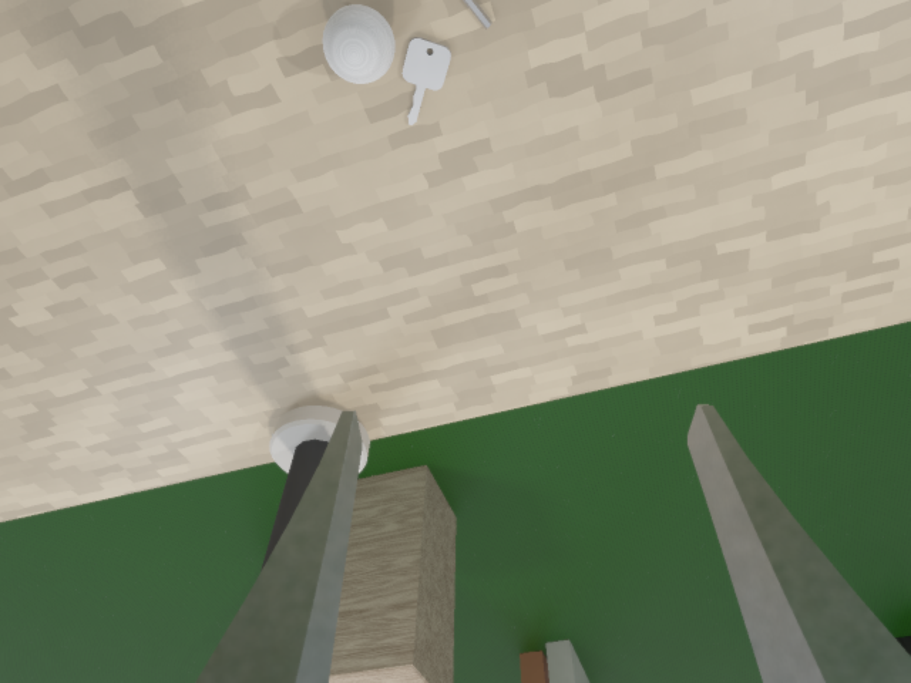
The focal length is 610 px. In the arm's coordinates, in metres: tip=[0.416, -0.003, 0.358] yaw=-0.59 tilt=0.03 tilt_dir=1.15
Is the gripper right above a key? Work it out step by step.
Key: pixel (424, 70)
Going straight down, the gripper lands at: (489, 51)
Offset right in the image ≈ -0.039 m
Offset up in the image ≈ -0.009 m
Image right, in the arm's axes = (cos(yaw), sin(yaw)) = (cos(-0.59), sin(-0.59)) = (0.831, -0.556)
Image up, in the arm's axes = (-sin(yaw), cos(yaw)) = (0.556, 0.831)
Move = offset right · image right + offset up · image up = -0.039 · (0.831, -0.556) + (-0.009) · (0.556, 0.831) = (-0.037, 0.014) m
Goal = tip + move = (0.416, -0.003) + (-0.037, 0.014) = (0.379, 0.011) m
Length of the move = √((-0.037)² + 0.014²) = 0.040 m
Lined up (within 0.02 m)? 0.040 ≥ 0.02, so no
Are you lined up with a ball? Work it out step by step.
Ball: pixel (359, 44)
Going straight down, the gripper lands at: (489, 51)
Offset right in the image ≈ -0.069 m
Offset up in the image ≈ 0.015 m
Image right, in the arm's axes = (cos(yaw), sin(yaw)) = (cos(-0.59), sin(-0.59)) = (0.831, -0.556)
Image up, in the arm's axes = (-sin(yaw), cos(yaw)) = (0.556, 0.831)
Move = offset right · image right + offset up · image up = -0.069 · (0.831, -0.556) + 0.015 · (0.556, 0.831) = (-0.049, 0.051) m
Goal = tip + move = (0.416, -0.003) + (-0.049, 0.051) = (0.367, 0.048) m
Length of the move = √((-0.049)² + 0.051²) = 0.071 m
Lined up (within 0.02 m)? 0.071 ≥ 0.02, so no
